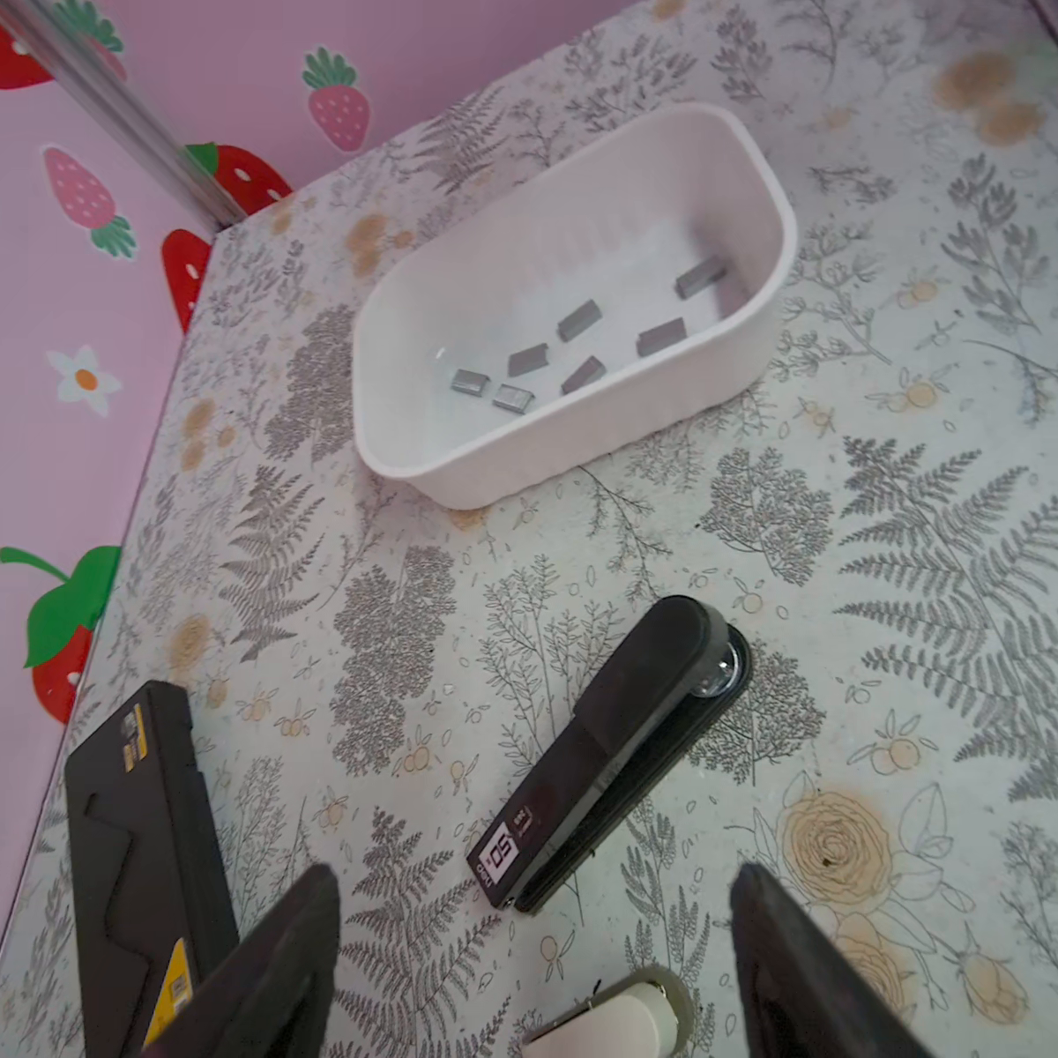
Along the viewing direction, how far away is the fern-patterned table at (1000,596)? Answer in centimeters. No need to be exact. Tell me briefly. That's 24 centimeters.
Along the viewing direction, how far away is the white tray? Answer in centimeters. No need to be exact. Tell me briefly. That's 32 centimeters.
Along the viewing direction, how far away is the long black case? Answer in centimeters. No need to be exact. Tell me briefly. That's 36 centimeters.
Along the viewing direction, how far away is the black stapler? Answer in centimeters. No need to be exact. Tell me briefly. That's 23 centimeters.
